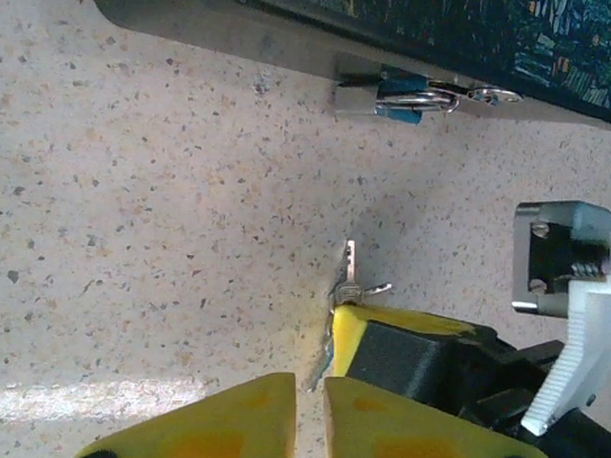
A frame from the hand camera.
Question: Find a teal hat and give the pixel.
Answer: This image doesn't seem to have a teal hat in it.

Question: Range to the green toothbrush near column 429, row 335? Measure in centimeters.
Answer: This image doesn't seem to have a green toothbrush in it.

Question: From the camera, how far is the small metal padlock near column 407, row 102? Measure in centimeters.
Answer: 20.1 centimetres

